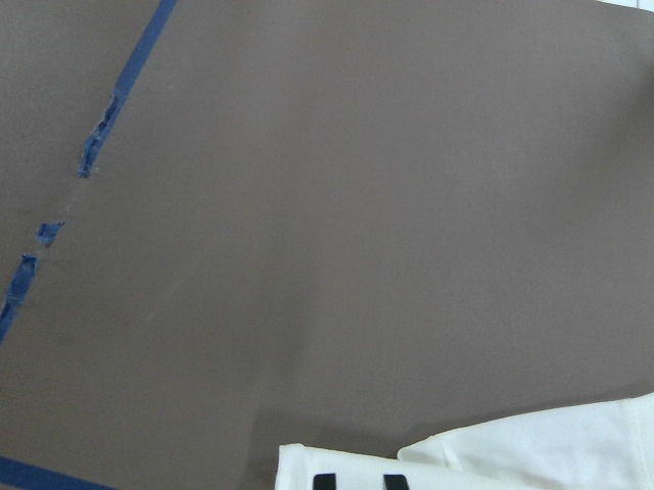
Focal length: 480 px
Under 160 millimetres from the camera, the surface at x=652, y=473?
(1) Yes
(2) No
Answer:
(2)
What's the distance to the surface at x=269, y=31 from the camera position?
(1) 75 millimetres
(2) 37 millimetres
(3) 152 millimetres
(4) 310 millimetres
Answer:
(4)
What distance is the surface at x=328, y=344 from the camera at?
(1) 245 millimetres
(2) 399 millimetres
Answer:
(1)
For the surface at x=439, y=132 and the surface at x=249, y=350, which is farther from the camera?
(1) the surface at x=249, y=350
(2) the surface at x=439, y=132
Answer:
(2)
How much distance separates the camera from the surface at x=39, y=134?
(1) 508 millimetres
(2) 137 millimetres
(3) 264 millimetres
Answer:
(3)
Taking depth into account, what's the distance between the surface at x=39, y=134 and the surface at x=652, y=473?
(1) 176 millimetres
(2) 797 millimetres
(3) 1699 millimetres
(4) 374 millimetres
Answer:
(4)
